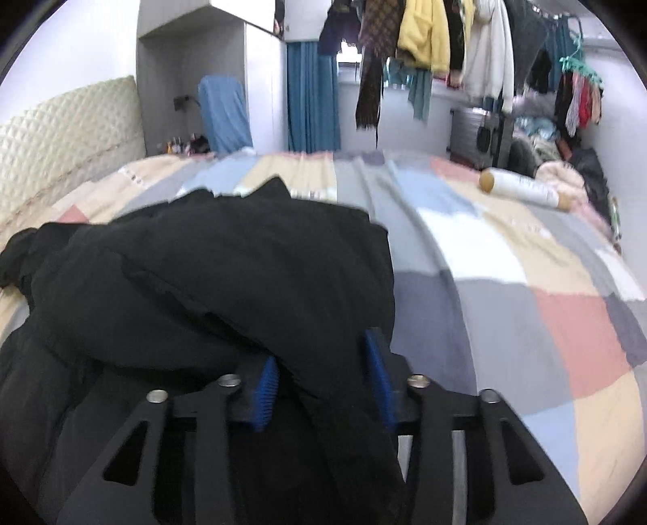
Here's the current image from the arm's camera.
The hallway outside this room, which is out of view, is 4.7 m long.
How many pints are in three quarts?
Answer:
There are six pints in three quarts.
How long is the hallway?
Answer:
It's 4.7 m long.
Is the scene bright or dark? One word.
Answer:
Bright
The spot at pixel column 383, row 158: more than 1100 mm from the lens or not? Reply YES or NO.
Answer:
NO
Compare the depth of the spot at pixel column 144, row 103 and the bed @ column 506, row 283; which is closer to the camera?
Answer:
the bed @ column 506, row 283
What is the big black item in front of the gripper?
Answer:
It is a crumpled piece of black fabric, possibly a garment.
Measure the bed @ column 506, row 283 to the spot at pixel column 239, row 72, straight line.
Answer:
1397 mm
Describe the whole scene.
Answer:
A gripper is reaching toward a heap of black fabric on a bed with a multicoloured patchwork-patterned cover. Behind the bed are clothes on hangers, a grey suitcase, a blue curtain and an open cabinet. A pale quilted headboard stands on the left.
